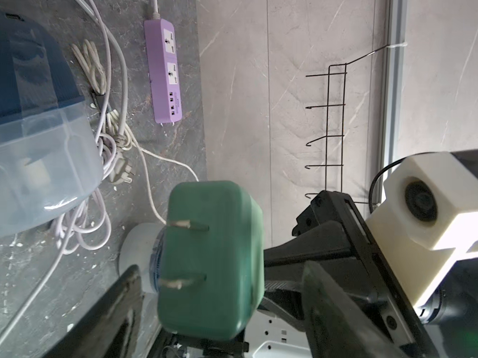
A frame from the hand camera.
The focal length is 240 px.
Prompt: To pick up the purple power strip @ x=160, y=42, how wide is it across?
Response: The span of the purple power strip @ x=160, y=42 from edge to edge is 50 mm.

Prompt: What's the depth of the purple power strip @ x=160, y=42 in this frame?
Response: From the viewpoint of this photo, the purple power strip @ x=160, y=42 is 385 mm away.

